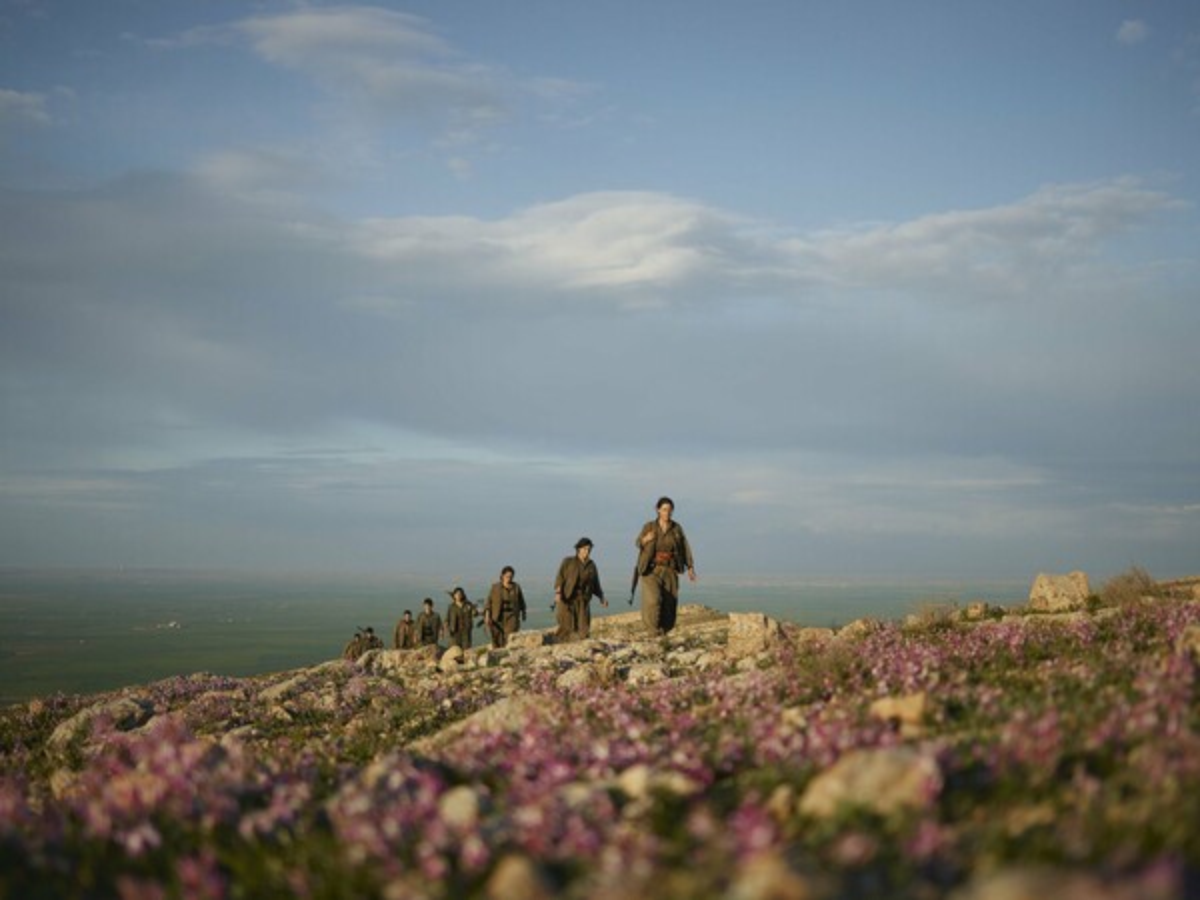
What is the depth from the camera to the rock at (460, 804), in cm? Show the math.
Edges: (459, 785), (459, 830)
Physical span across the view ≈ 23.6 cm
Span in the image = 830 - 785 = 45 px
Focal length ≈ 850 px
Distance = focal length × physical span / span in the image = 850 × 23.6 / 45 = 445.8 cm
